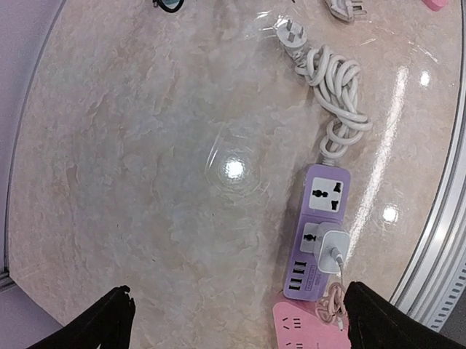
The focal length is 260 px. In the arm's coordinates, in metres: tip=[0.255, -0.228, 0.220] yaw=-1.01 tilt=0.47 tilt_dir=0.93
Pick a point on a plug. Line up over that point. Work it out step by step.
Plug: at (345, 10)
Where the gripper would land: (268, 213)
Error right in the image ~ 0.111 m
Error up in the image ~ 0.249 m
Image right, in the arm's axes = (cos(yaw), sin(yaw)) = (cos(-1.01), sin(-1.01)) = (0.532, -0.847)
Image up, in the arm's axes = (-sin(yaw), cos(yaw)) = (0.847, 0.532)
Move = error right * image right + error up * image up = 0.111 * (0.532, -0.847) + 0.249 * (0.847, 0.532) = (0.270, 0.038) m
Target = tip + move = (0.255, -0.228) + (0.270, 0.038) = (0.525, -0.190) m
Distance to move = sqrt(0.270**2 + 0.038**2) = 0.273 m
Lined up before moving (within 0.02 m)? 0.273 >= 0.02, so no
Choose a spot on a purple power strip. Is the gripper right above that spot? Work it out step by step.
Purple power strip: at (328, 183)
Where the gripper would land: (268, 213)
Error right in the image ~ 0.066 m
Error up in the image ~ 0.036 m
Image right, in the arm's axes = (cos(yaw), sin(yaw)) = (cos(-1.01), sin(-1.01)) = (0.532, -0.847)
Image up, in the arm's axes = (-sin(yaw), cos(yaw)) = (0.847, 0.532)
Move = error right * image right + error up * image up = 0.066 * (0.532, -0.847) + 0.036 * (0.847, 0.532) = (0.066, -0.037) m
Target = tip + move = (0.255, -0.228) + (0.066, -0.037) = (0.321, -0.265) m
Distance to move = sqrt(0.066**2 + (-0.037)**2) = 0.076 m
Lined up (within 0.02 m)? 0.076 >= 0.02, so no
